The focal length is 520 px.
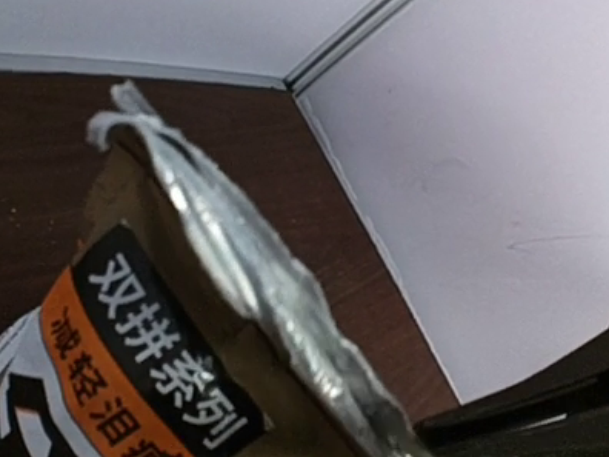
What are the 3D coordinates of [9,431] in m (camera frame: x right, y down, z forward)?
(-0.082, 0.056, 0.121)

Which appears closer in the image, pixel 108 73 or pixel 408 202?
pixel 108 73

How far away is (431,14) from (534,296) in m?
0.419

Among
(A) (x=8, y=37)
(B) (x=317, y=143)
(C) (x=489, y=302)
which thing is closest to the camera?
(A) (x=8, y=37)

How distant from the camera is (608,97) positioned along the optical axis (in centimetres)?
56.3

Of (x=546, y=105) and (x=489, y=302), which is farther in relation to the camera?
(x=489, y=302)

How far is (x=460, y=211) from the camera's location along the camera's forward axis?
2.299 feet

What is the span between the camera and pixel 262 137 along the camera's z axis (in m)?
0.656

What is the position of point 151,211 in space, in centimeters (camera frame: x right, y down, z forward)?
(-3.3, -0.4, 10.7)

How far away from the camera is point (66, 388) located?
116 millimetres

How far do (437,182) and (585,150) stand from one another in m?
0.213

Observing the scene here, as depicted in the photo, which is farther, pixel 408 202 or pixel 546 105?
pixel 408 202

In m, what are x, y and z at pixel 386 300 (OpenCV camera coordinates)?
(0.107, 0.095, 0.669)

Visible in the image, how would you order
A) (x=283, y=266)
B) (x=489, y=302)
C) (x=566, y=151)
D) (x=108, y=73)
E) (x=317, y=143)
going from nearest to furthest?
(x=283, y=266) < (x=108, y=73) < (x=566, y=151) < (x=489, y=302) < (x=317, y=143)

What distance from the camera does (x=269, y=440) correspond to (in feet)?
0.368

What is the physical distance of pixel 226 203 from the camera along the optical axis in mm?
91

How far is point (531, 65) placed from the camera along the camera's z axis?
61.4 centimetres

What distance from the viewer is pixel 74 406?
11.5 centimetres

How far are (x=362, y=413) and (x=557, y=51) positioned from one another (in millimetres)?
642

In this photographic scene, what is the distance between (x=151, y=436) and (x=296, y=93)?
742 mm

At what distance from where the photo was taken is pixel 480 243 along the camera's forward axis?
0.690 m

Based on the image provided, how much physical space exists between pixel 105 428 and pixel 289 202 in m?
0.522
